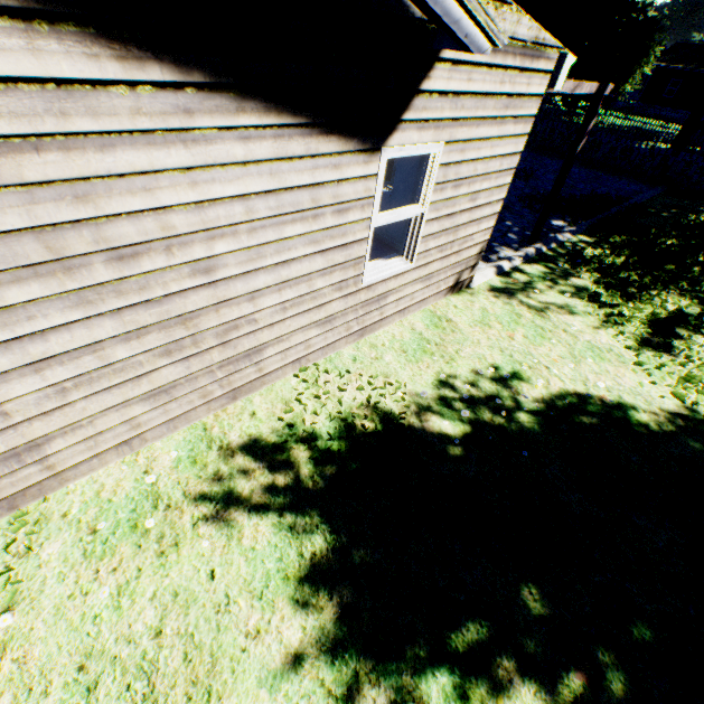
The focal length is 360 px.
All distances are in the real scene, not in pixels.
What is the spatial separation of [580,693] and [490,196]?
18.9 feet

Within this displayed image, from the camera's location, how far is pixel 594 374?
5.37 meters

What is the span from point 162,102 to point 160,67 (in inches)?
6.8

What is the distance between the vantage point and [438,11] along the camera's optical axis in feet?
8.36

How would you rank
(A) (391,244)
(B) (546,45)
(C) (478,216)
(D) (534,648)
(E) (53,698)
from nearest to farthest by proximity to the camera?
(E) (53,698), (D) (534,648), (B) (546,45), (C) (478,216), (A) (391,244)

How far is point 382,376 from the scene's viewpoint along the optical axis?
15.8 ft

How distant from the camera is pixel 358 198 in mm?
3744

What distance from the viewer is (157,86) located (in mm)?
2146

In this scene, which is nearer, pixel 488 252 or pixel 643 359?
pixel 643 359

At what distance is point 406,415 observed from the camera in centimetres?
437

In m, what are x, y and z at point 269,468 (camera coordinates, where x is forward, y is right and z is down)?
(3.66, -0.85, 1.19)

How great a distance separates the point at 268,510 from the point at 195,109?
324cm

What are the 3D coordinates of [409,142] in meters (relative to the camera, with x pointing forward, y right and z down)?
(3.78, 0.60, -2.21)

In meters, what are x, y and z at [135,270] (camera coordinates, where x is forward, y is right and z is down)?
(2.65, -1.60, -0.61)

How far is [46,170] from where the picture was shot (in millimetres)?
2025

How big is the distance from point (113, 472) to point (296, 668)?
7.76 ft

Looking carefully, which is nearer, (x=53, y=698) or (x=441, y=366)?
(x=53, y=698)

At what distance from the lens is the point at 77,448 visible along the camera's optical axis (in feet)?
10.3

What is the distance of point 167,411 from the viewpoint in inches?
142

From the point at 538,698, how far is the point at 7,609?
152 inches

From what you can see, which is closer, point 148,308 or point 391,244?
point 148,308

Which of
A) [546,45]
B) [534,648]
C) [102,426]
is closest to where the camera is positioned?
[534,648]

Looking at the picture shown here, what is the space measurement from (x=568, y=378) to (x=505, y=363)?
2.96ft
